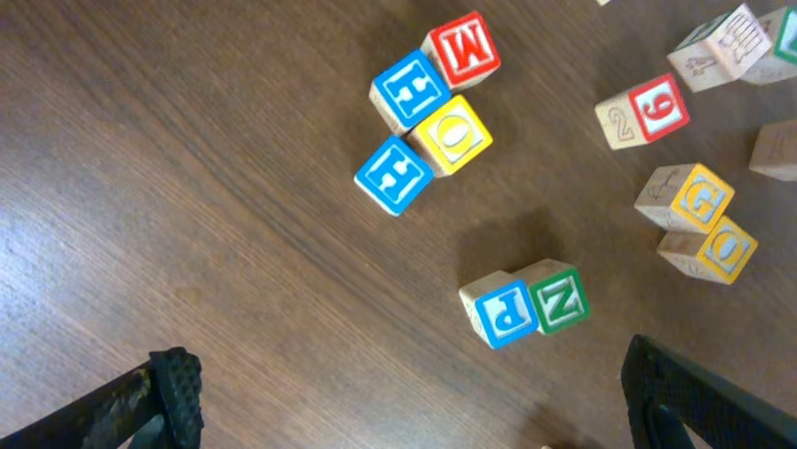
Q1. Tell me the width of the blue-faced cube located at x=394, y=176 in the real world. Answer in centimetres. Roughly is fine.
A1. Roughly 3cm

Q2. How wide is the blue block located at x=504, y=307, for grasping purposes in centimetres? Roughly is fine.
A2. Roughly 3cm

